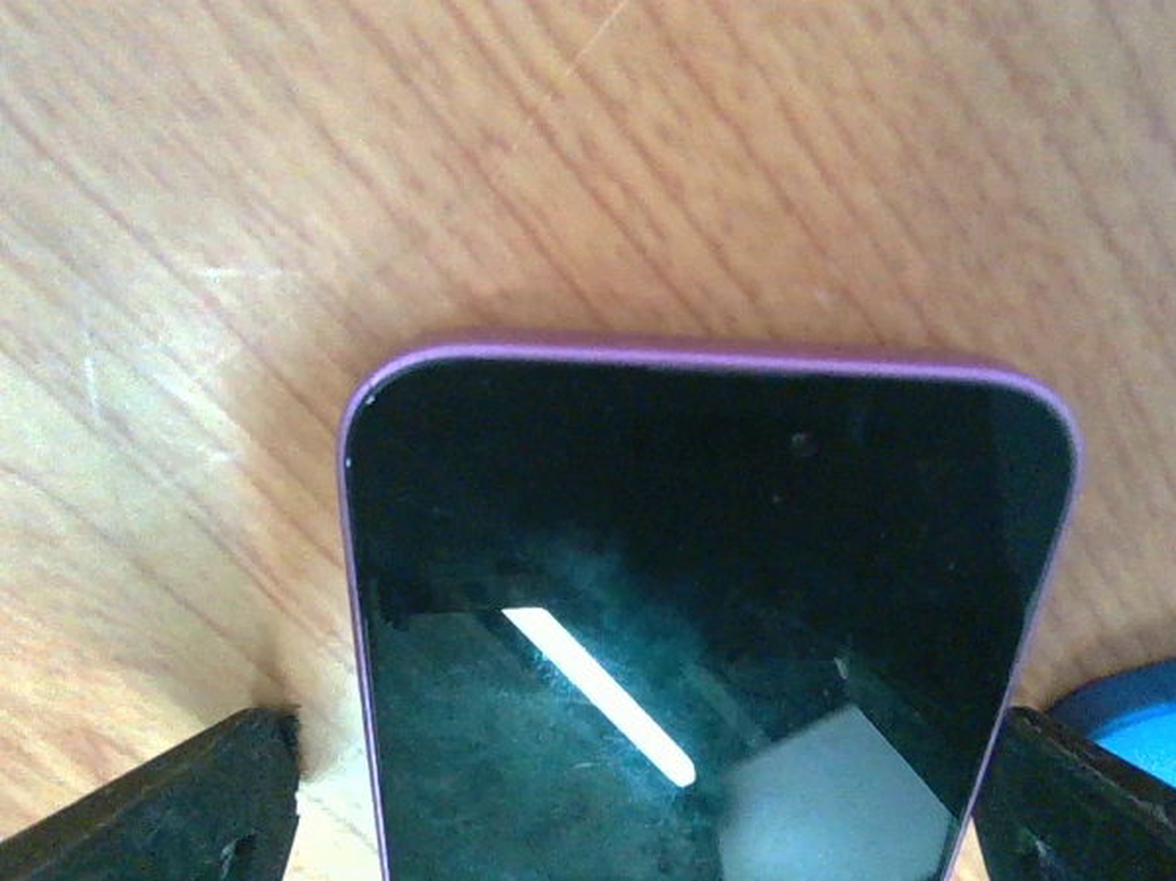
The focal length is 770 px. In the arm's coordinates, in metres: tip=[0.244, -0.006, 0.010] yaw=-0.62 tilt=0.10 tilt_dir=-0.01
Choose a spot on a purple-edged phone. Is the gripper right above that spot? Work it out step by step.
Purple-edged phone: at (697, 598)
Going straight down, the gripper lands at: (633, 755)
Error right in the image ≈ 0.006 m
Error up in the image ≈ 0.026 m
Image right, in the arm's axes = (cos(yaw), sin(yaw)) = (cos(-0.62), sin(-0.62)) = (0.814, -0.581)
Image up, in the arm's axes = (-sin(yaw), cos(yaw)) = (0.581, 0.814)
Move = error right · image right + error up · image up = 0.006 · (0.814, -0.581) + 0.026 · (0.581, 0.814) = (0.020, 0.018) m
New position = tip + move = (0.244, -0.006) + (0.020, 0.018) = (0.264, 0.012) m
Distance to move = √(0.020² + 0.018²) = 0.027 m
Lined up (within 0.02 m)? 0.027 ≥ 0.02, so no
